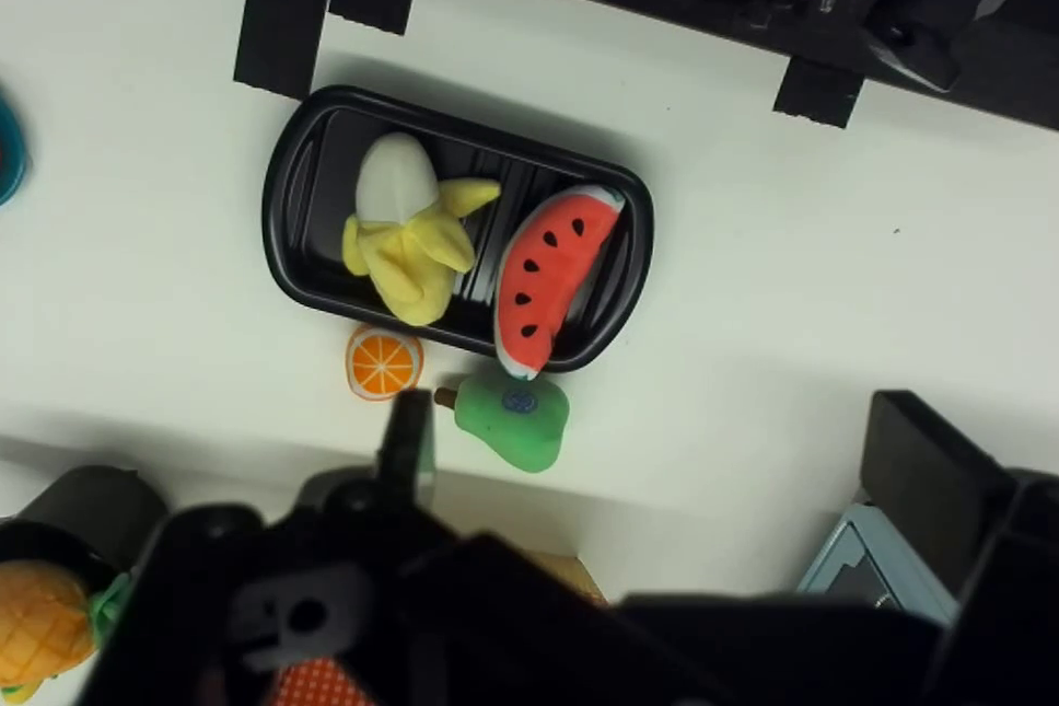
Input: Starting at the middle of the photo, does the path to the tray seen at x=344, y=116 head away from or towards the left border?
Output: Towards.
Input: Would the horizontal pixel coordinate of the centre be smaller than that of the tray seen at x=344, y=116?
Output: No.
